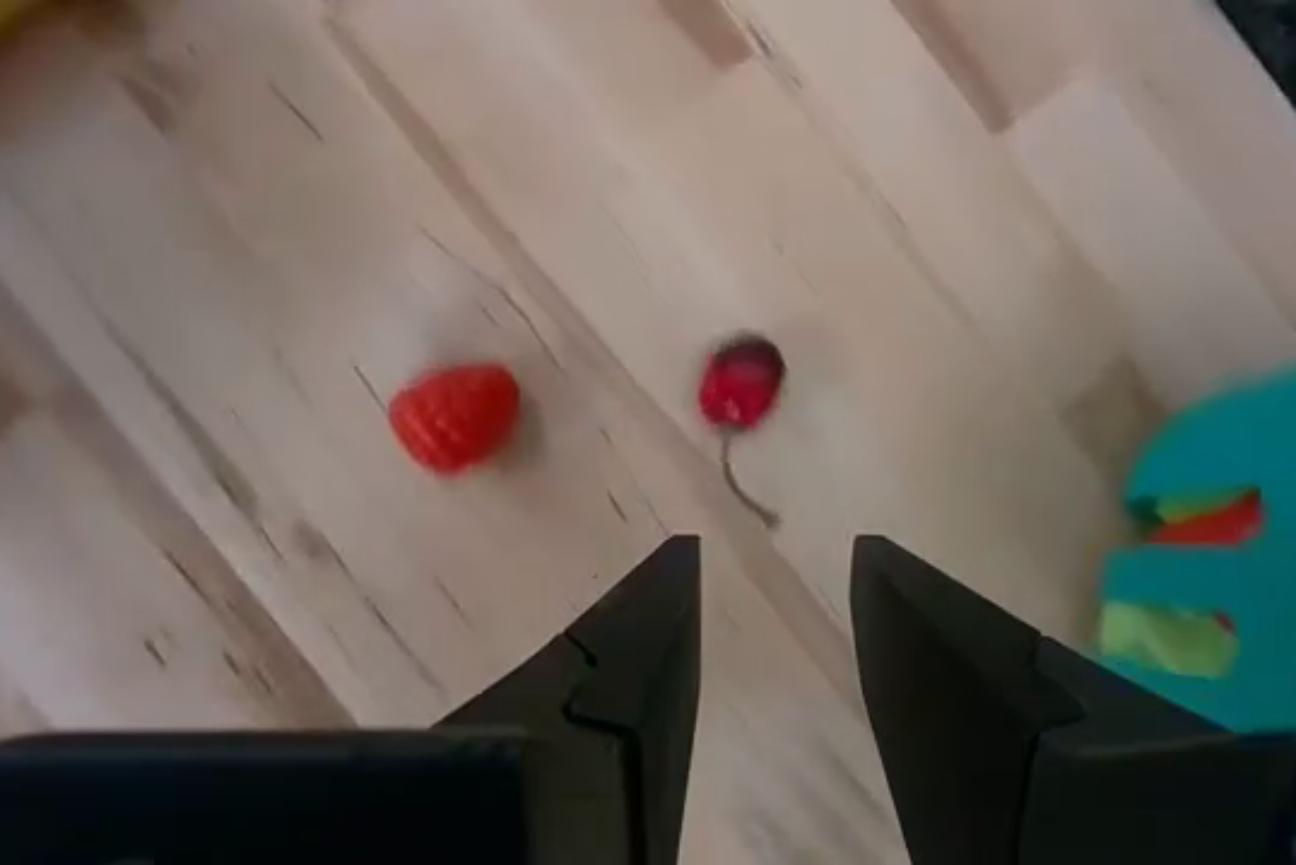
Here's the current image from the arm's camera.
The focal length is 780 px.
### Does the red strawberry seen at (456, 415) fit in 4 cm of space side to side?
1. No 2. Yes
2. Yes

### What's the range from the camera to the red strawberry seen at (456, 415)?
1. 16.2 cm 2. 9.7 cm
1. 16.2 cm

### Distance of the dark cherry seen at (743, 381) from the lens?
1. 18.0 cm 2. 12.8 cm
1. 18.0 cm

